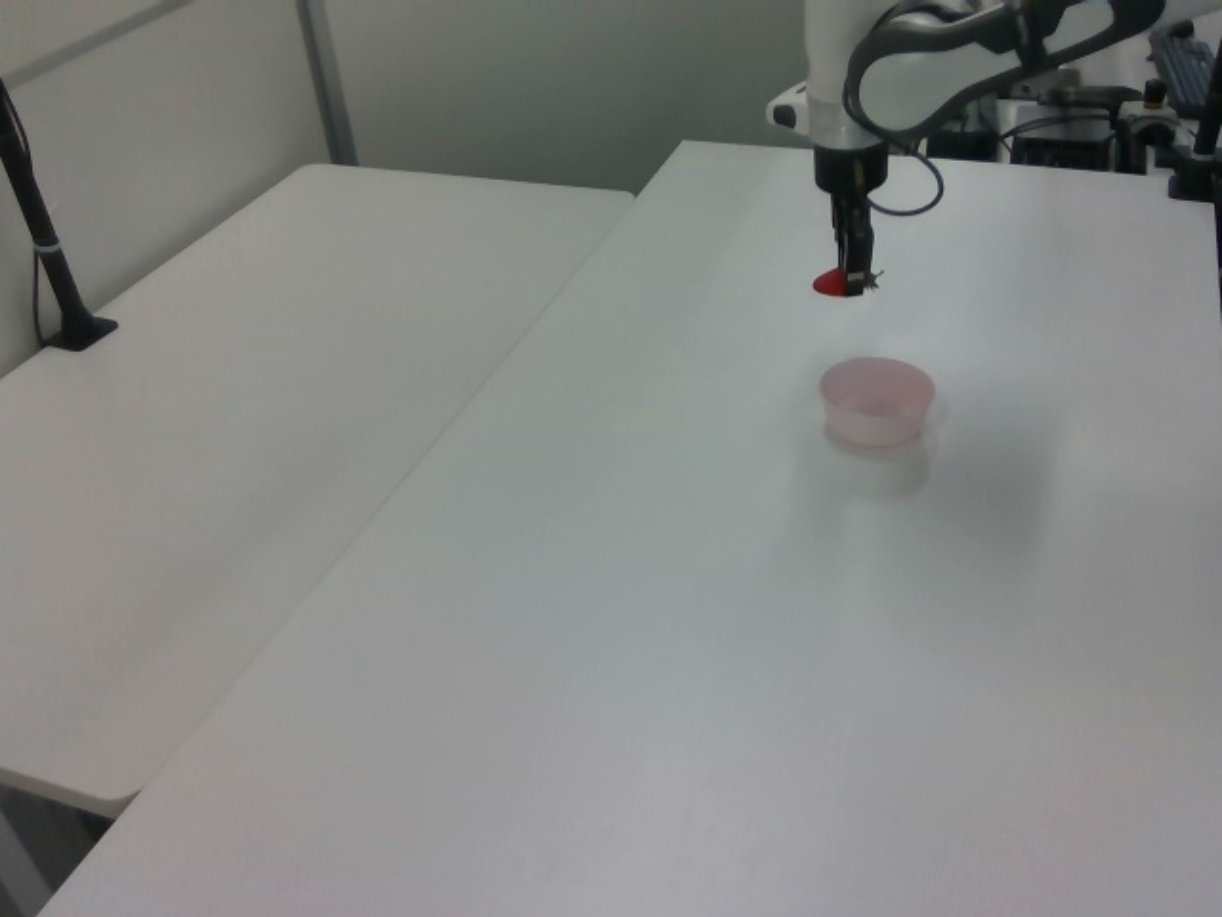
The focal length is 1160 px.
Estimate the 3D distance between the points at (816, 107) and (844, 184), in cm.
8.5
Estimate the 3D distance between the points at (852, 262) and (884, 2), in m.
0.261
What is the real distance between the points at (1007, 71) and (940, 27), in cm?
6.9
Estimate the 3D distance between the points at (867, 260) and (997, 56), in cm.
29.6
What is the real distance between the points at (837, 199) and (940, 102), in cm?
25.8
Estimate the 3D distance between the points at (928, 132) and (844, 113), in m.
0.127
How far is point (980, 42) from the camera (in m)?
0.943
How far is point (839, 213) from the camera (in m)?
1.215
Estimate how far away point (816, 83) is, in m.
1.122
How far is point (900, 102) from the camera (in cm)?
98.8
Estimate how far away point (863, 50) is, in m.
1.002
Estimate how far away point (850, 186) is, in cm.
117.6
